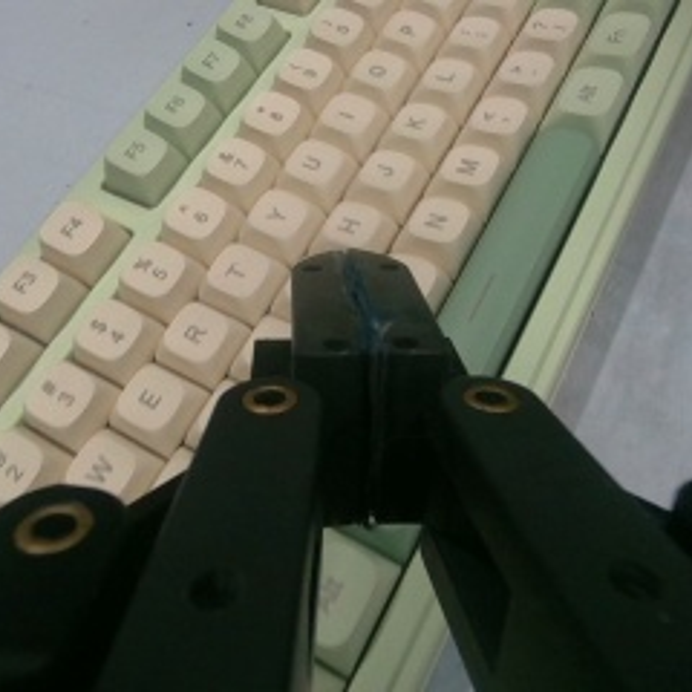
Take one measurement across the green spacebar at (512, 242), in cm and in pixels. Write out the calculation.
True size ≈ 1.8 cm
Edges: (485, 229), (552, 263)
Size in the image = √((552 − 485)² + (263 − 229)²) = 75 px
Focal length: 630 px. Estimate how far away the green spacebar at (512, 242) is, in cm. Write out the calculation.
Distance = focal length × true size / size in the image = 630 × 1.8 / 75 = 15.1 cm
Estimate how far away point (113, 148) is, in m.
0.172
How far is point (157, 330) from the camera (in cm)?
15.2
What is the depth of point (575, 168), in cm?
15.5
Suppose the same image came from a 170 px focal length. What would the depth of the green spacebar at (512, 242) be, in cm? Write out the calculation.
Distance = focal length × true size / size in the image = 170 × 1.8 / 75 = 4.1 cm
